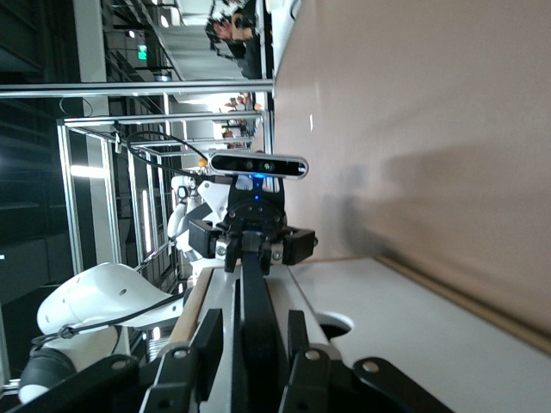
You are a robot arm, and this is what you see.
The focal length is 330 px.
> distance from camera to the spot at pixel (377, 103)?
approximately 373 millimeters
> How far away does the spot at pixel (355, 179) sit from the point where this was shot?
approximately 462 millimeters
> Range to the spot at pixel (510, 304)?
approximately 201 millimeters
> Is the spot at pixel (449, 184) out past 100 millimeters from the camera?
yes
